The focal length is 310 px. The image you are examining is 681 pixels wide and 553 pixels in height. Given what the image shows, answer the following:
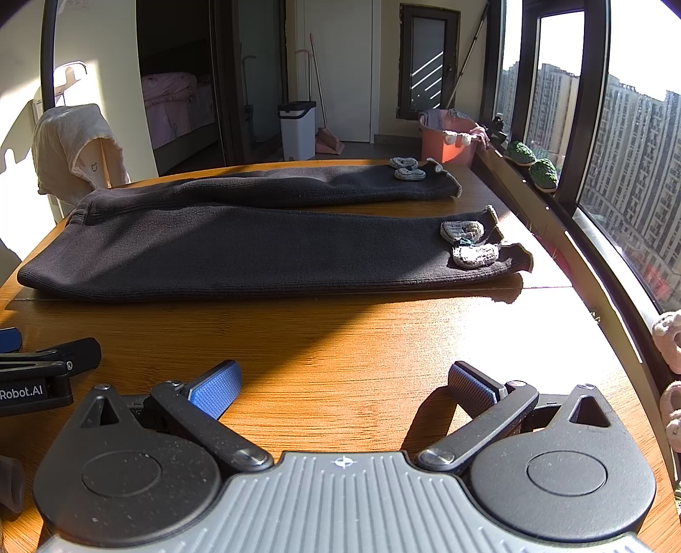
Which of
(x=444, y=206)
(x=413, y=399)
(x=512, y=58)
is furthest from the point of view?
(x=512, y=58)

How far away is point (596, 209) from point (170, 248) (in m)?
1.281

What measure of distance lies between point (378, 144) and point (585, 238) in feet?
5.751

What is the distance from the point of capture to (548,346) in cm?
16.5

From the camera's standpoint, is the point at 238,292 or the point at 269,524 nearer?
the point at 269,524

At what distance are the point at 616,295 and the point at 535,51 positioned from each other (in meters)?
1.380

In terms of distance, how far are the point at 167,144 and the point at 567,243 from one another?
7.127 feet

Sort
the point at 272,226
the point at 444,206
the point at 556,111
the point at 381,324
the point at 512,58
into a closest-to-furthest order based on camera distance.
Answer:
the point at 381,324 < the point at 272,226 < the point at 444,206 < the point at 556,111 < the point at 512,58

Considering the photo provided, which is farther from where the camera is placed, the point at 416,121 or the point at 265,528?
the point at 416,121

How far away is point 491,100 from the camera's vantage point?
1.857m

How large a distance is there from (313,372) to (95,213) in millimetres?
310

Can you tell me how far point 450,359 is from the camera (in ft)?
0.533

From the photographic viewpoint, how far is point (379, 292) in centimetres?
20.3

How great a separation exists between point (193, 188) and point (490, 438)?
301 millimetres

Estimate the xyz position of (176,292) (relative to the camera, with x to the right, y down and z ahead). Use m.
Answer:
(-0.112, 0.002, 0.193)

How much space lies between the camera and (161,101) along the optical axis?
142.0cm

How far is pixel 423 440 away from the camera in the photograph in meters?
0.128

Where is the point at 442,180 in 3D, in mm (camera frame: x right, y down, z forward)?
(106, -118, 320)

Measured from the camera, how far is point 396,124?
86.86 inches

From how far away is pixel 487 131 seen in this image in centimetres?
183.1

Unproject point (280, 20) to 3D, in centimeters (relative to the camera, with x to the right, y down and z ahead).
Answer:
(-46.9, -198.3, 168.9)

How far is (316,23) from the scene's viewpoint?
1.684 metres

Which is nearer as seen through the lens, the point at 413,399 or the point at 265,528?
the point at 265,528
